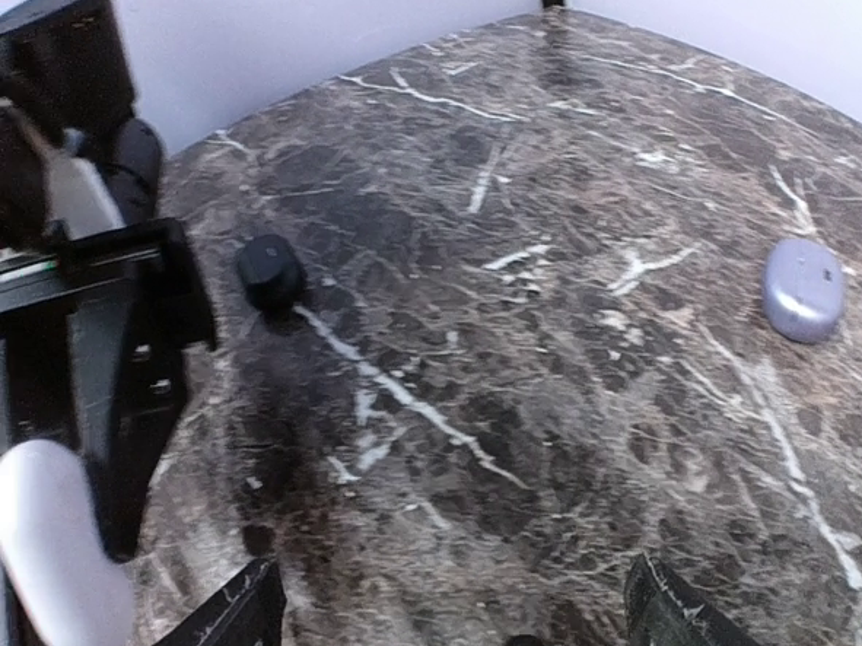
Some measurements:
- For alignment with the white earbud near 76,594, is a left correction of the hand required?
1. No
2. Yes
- 2. Yes
